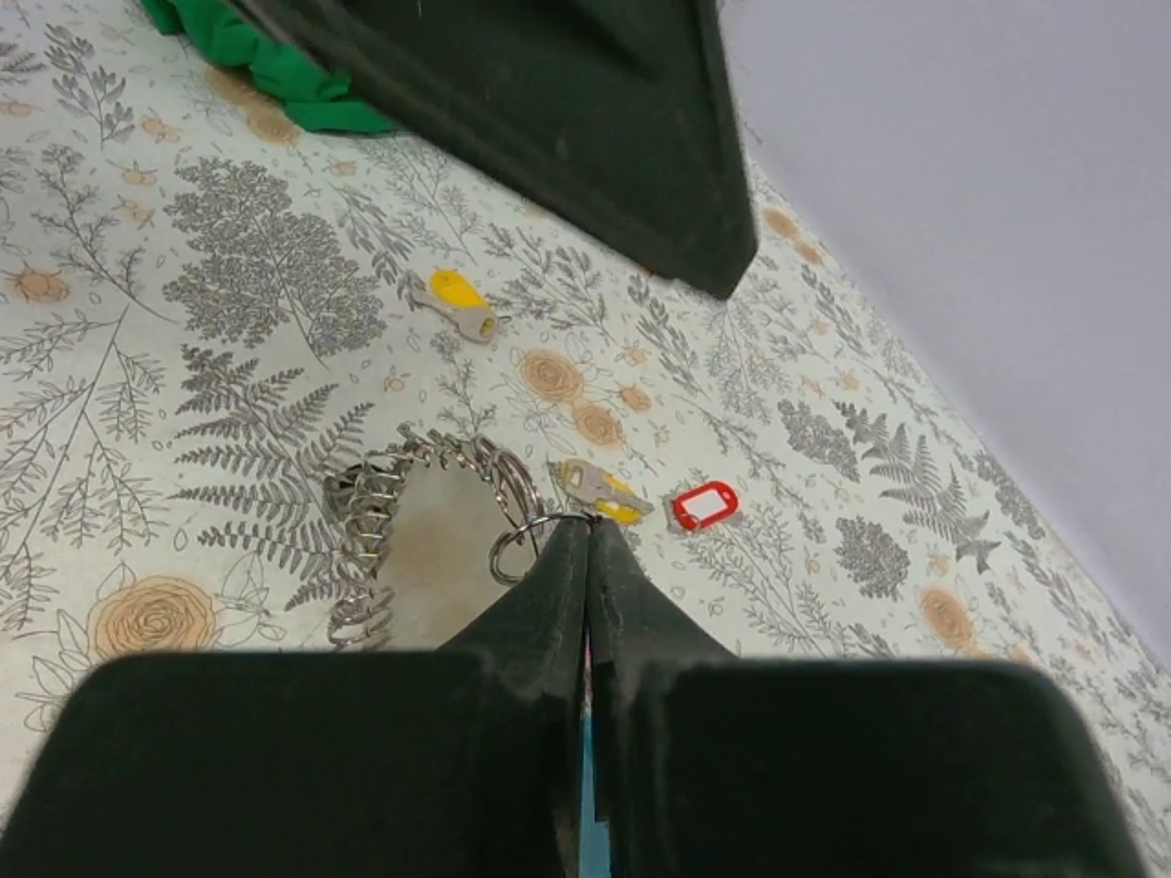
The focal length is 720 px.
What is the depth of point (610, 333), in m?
0.467
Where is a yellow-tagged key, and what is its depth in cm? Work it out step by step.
Pixel: (449, 293)
Edge pixels: (431, 283), (496, 328)
Apparent size = sqrt((496 - 431)^2 + (328 - 283)^2) = 79 px
Physical size ≈ 4.7 cm
Distance from the camera = focal length * physical size / apparent size = 720 * 4.7 / 79 = 42.8 cm
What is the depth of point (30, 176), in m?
0.351
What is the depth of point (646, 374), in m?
0.460
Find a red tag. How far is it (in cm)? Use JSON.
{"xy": [714, 502], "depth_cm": 41.3}
